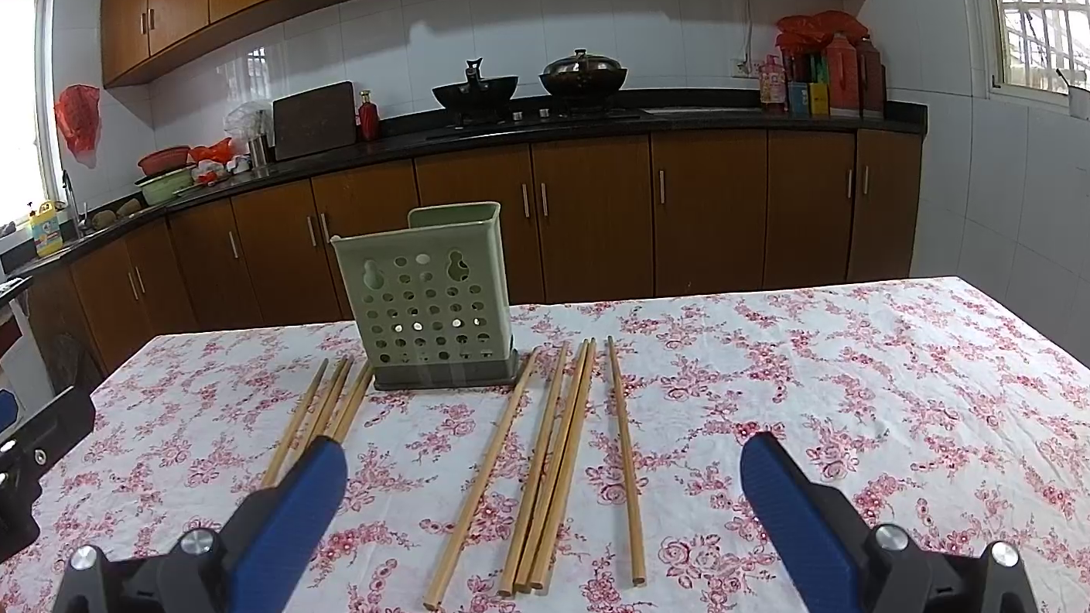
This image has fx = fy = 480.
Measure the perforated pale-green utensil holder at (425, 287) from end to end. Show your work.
True span ≈ 15.2 cm
Opposite edges: (413, 210), (434, 387)
Span in pixels = √((434 - 413)² + (387 - 210)²) = 178 px
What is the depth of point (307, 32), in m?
1.687
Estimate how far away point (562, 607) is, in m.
0.202
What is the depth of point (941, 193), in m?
1.292
